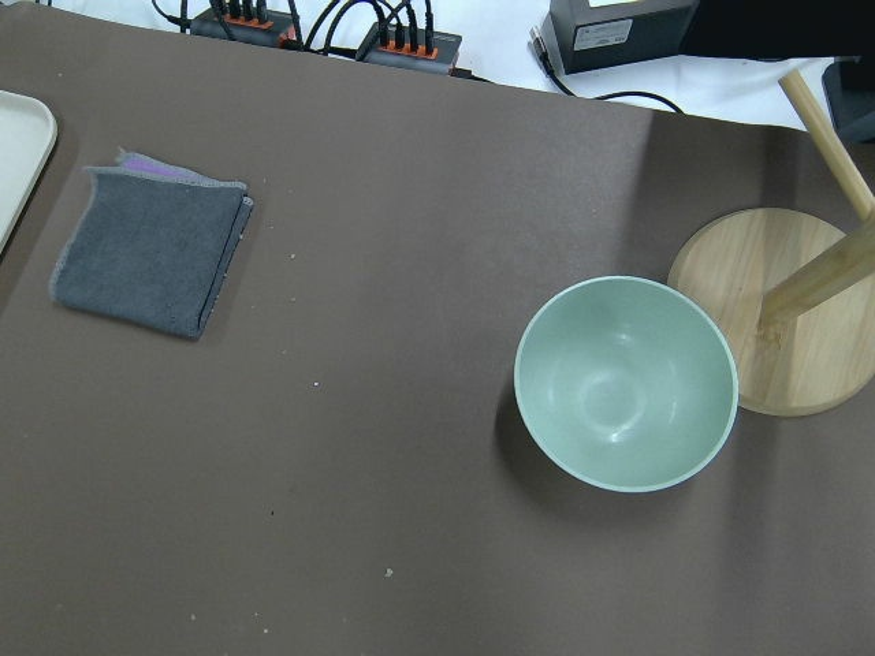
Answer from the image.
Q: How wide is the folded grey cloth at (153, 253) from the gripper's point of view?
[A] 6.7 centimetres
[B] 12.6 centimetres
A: B
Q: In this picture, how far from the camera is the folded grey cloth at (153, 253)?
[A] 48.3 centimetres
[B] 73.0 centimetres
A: A
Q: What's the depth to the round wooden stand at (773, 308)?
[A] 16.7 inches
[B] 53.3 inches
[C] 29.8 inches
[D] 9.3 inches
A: A
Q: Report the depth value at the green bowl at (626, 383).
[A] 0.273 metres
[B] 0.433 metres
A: B
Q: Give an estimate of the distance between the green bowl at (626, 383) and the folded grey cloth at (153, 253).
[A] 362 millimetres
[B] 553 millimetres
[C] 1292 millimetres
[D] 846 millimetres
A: A
